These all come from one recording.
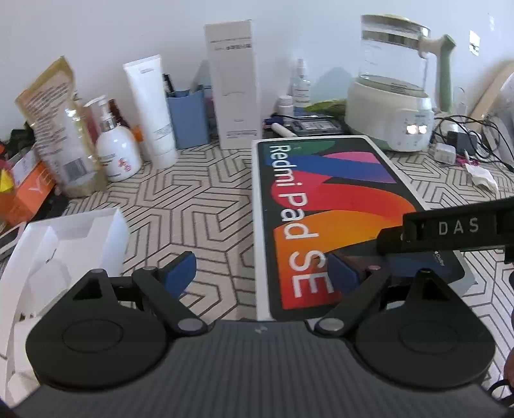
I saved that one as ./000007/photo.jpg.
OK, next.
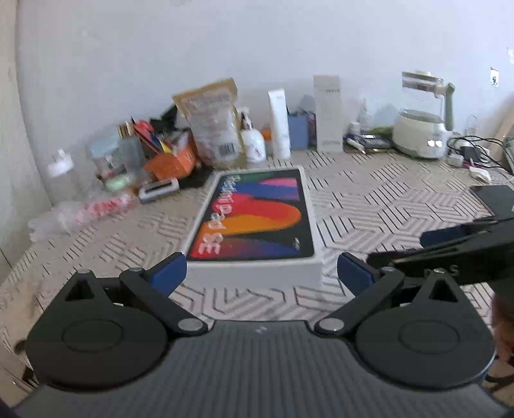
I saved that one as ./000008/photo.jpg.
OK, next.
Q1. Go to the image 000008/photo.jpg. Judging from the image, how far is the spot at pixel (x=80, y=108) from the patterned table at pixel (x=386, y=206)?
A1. 95.2 centimetres.

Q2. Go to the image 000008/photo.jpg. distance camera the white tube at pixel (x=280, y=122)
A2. 57.9 centimetres.

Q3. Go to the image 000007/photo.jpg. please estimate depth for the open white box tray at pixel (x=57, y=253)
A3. 21.9 centimetres.

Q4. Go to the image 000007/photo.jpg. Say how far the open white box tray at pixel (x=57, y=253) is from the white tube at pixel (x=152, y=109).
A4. 24.4 centimetres.

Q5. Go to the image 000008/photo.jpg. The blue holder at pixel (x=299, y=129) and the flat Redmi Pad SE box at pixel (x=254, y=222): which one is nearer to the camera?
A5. The flat Redmi Pad SE box.

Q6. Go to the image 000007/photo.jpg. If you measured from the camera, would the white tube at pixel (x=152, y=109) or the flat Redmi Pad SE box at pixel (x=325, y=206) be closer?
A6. The flat Redmi Pad SE box.

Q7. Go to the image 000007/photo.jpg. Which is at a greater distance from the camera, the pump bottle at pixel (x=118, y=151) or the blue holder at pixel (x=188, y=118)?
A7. The blue holder.

